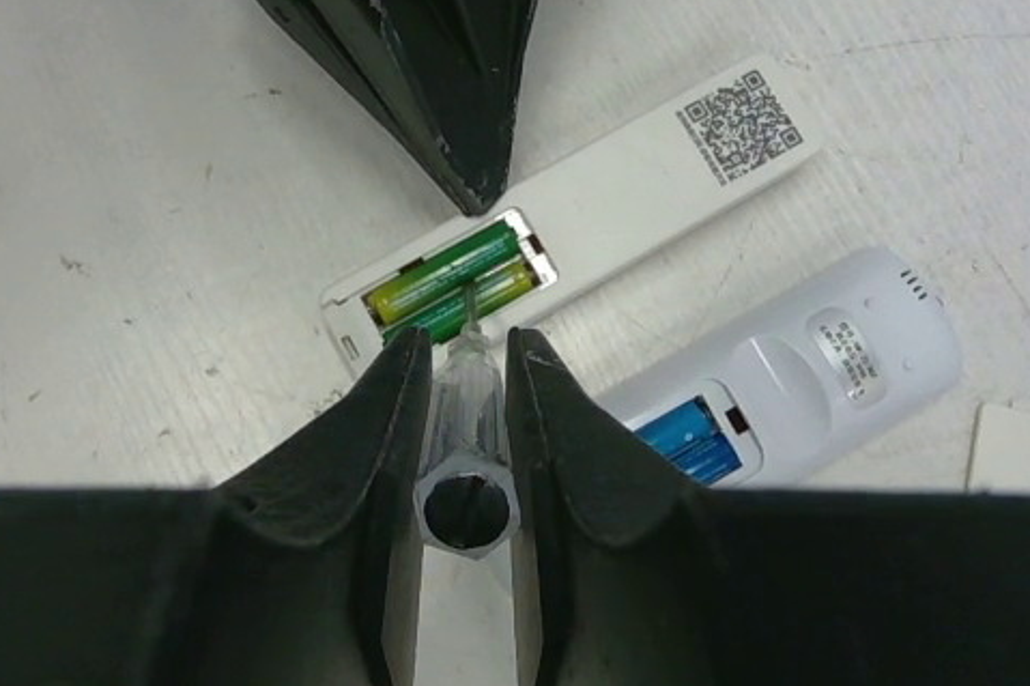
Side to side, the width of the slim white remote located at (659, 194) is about 0.035 m.
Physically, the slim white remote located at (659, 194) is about 0.149 m in length.
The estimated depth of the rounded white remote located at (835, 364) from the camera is 0.225 m.
